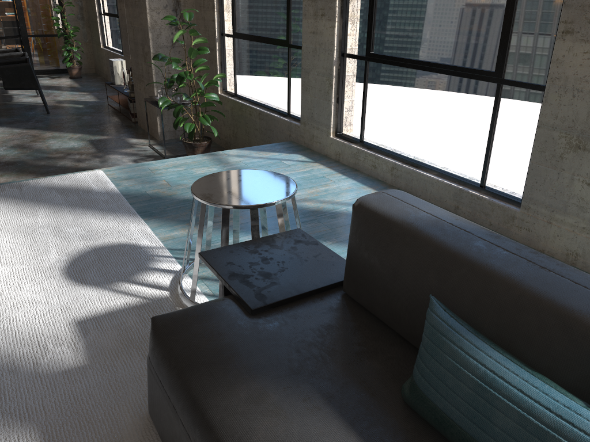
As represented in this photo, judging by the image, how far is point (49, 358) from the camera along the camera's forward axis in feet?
6.07

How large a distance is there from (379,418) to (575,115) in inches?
77.0

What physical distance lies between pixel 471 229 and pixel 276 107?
3.89 metres

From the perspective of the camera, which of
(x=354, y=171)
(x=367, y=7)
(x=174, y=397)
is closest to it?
(x=174, y=397)

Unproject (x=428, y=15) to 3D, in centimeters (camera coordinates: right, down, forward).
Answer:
(82, -126, 312)

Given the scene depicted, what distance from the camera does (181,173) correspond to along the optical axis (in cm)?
379

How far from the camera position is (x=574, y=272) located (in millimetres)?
1099

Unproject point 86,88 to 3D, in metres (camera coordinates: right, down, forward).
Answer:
(-3.95, -2.51, 9.65)

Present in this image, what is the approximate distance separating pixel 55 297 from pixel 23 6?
10647 millimetres

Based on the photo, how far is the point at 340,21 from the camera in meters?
3.81

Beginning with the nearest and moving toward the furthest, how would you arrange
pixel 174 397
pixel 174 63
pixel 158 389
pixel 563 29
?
pixel 174 397
pixel 158 389
pixel 563 29
pixel 174 63

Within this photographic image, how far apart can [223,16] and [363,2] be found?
2.41 meters

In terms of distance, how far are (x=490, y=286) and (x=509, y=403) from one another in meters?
0.27

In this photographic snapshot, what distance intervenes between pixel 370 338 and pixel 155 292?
3.98 feet

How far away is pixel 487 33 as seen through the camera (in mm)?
2796

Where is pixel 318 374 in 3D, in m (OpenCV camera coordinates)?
(0.06, 0.37, 1.23)

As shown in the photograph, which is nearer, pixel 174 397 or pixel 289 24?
pixel 174 397

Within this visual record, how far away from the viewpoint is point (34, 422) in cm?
157

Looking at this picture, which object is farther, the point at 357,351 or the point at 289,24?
the point at 289,24

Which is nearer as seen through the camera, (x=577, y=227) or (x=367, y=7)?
(x=577, y=227)

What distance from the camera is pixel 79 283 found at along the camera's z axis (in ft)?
7.65

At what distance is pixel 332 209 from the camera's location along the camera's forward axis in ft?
10.5

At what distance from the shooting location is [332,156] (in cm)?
418
